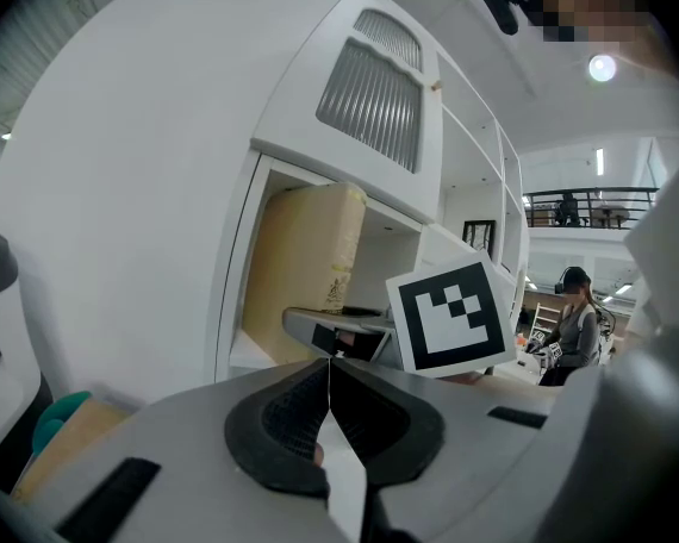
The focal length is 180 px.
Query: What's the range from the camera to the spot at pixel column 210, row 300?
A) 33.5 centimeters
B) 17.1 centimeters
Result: B) 17.1 centimeters
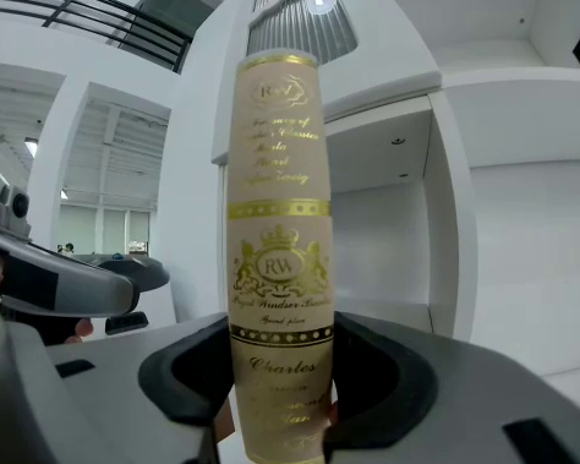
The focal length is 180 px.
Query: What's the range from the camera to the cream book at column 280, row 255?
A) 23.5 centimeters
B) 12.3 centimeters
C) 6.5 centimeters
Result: C) 6.5 centimeters
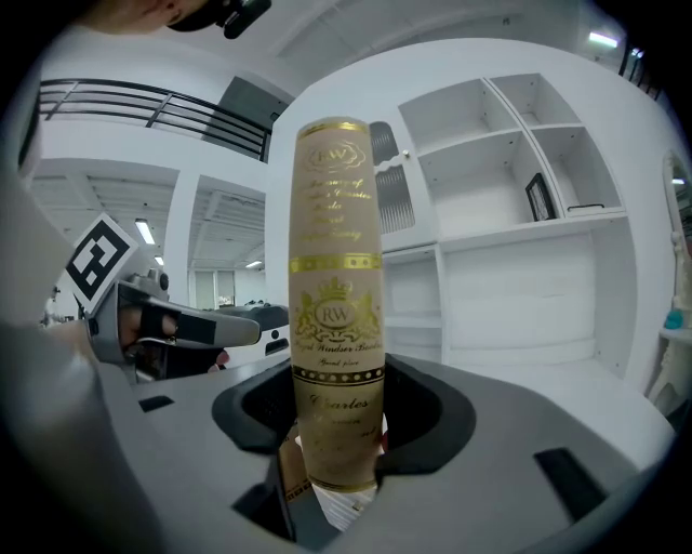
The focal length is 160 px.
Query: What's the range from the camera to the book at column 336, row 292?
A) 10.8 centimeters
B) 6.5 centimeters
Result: B) 6.5 centimeters
